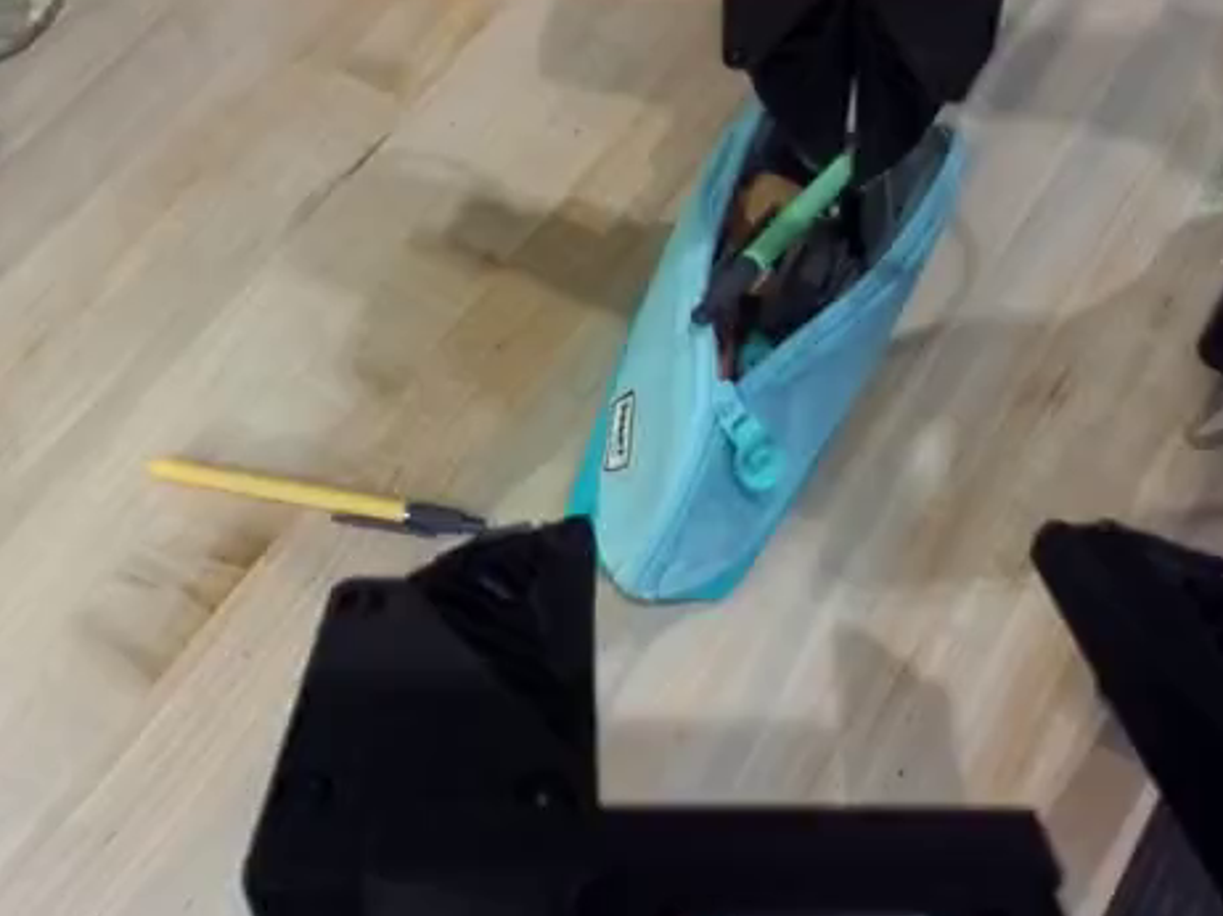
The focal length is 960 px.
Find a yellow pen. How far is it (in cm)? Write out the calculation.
Location: (276, 488)
Edge pixels: (151, 470), (485, 530)
Size in pixels = √((485 - 151)² + (530 - 470)²) = 339 px
Actual size ≈ 14.5 cm
Depth = focal length × actual size / size in pixels = 960 × 14.5 / 339 = 41.1 cm
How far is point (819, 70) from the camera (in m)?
0.334
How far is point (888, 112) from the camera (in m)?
0.332
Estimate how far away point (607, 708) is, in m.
0.392
